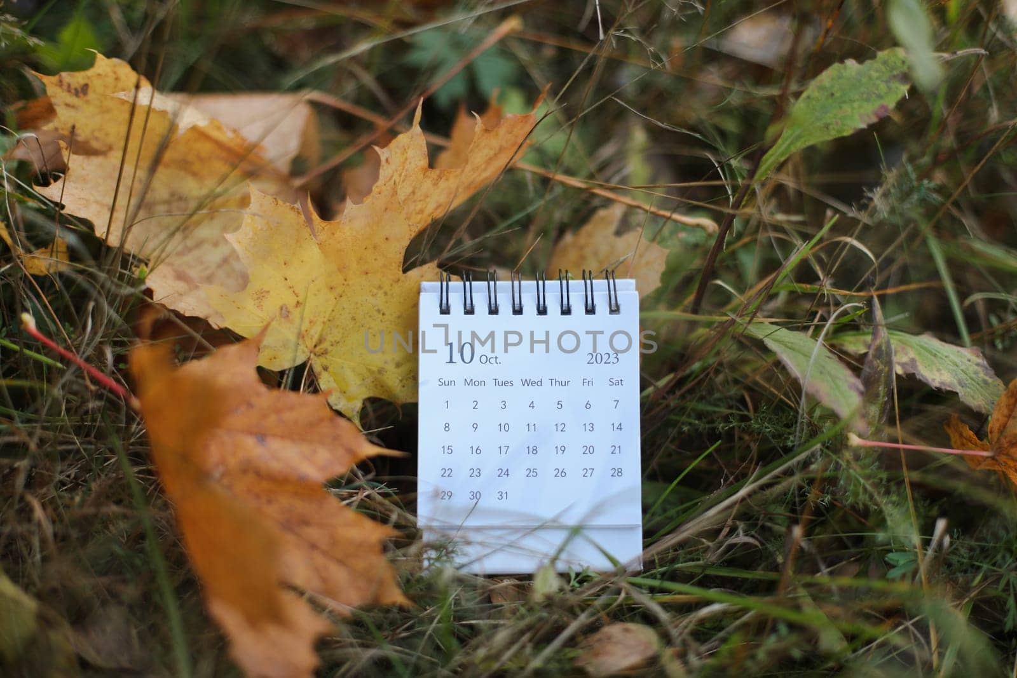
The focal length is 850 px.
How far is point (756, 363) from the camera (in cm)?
32.8
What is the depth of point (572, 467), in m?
0.303
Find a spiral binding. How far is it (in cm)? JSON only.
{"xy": [518, 293], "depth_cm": 30.8}
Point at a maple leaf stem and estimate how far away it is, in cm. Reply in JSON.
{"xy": [918, 447], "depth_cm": 28.0}
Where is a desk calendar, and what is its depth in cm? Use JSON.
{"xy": [531, 423], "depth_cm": 30.3}
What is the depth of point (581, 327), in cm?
30.6
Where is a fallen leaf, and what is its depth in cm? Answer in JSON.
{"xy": [355, 267], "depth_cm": 30.3}
